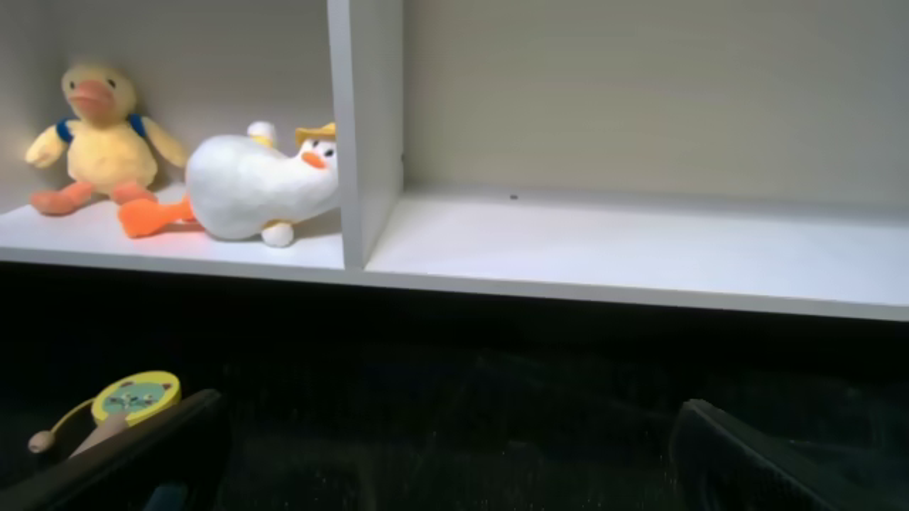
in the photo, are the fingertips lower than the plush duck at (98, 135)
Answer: yes
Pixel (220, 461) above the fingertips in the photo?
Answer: no
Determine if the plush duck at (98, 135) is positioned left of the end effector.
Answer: yes
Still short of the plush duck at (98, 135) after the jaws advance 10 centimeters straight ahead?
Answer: yes
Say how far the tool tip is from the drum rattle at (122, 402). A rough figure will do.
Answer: 0.30 meters
